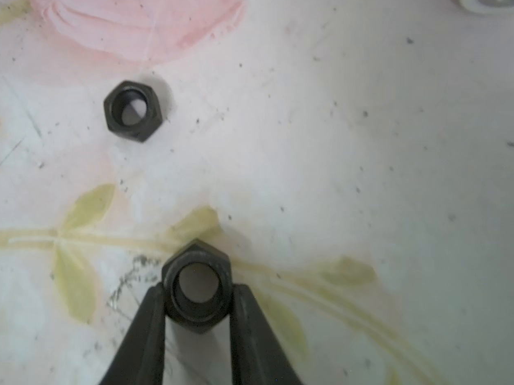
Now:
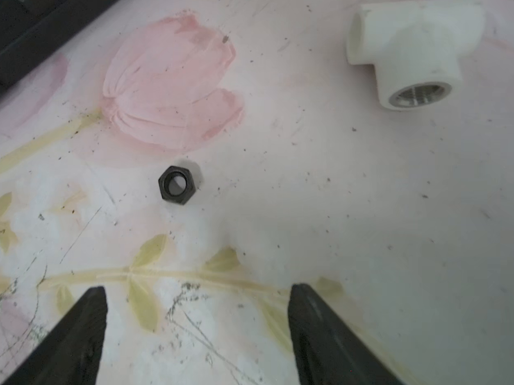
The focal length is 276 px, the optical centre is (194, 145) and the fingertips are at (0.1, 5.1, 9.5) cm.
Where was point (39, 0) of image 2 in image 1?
out of view
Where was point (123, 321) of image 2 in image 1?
[44, 305]
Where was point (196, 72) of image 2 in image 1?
out of view
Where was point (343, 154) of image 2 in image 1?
[391, 76]
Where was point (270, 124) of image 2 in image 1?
[282, 28]
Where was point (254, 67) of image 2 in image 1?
out of view
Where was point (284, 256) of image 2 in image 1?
[289, 224]
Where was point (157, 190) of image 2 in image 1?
[104, 117]
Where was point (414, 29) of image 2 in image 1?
out of view
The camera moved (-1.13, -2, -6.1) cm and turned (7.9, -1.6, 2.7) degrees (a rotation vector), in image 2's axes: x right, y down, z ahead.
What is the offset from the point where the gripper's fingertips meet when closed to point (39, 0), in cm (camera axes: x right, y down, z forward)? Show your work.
Same point in image 1: out of view, so can't triangulate
Depth ≈ 19.5 cm
Right of the camera ≈ -10.9 cm
Down from the camera ≈ -9.5 cm
Offset = (right, down, depth) − fingertips = (-10.9, -9.5, 19.5) − (0.1, 5.1, 9.5) = (-11.0, -14.6, 10.0) cm
If I closed now, would that point be between the fingertips? no
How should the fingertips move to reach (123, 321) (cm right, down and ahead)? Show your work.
Same point in image 1: (44, 305)
Lens distortion: small
Without the rotation = (44, 305) rotated by (-7.9, 1.6, -2.7) degrees = (49, 365)
Shift in x = 49 − 123 = -74 px
Pixels from centre = 49 − 194 = -145 px
Depth = (focal length × move right − pixels from centre × move ahead) / shift = (276 × (-1.13) − (-145) × (-6.1)) / (-74) = (-311.88 − 884.5) / (-74) = -1196.38 / (-74) = 16.2 cm
Right of the camera ≈ -4.2 cm
Down from the camera ≈ 9.7 cm
Offset = (right, down, depth) − fingertips = (-4.2, 9.7, 16.2) − (0.1, 5.1, 9.5) = (-4.3, 4.6, 6.7) cm
If I closed now, would that point be between the fingertips? no
